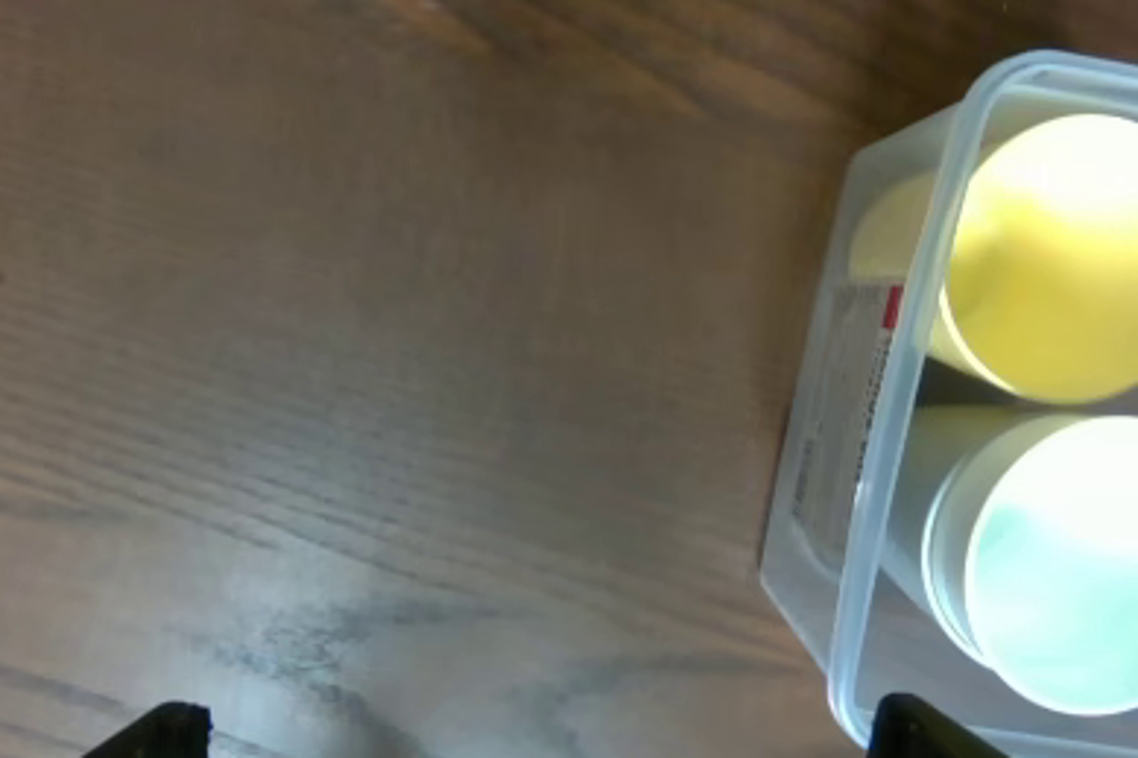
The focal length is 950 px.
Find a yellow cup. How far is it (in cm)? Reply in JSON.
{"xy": [1086, 232], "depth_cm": 28.1}
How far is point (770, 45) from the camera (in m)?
0.319
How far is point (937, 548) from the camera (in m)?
0.251
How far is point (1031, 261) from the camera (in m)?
0.308
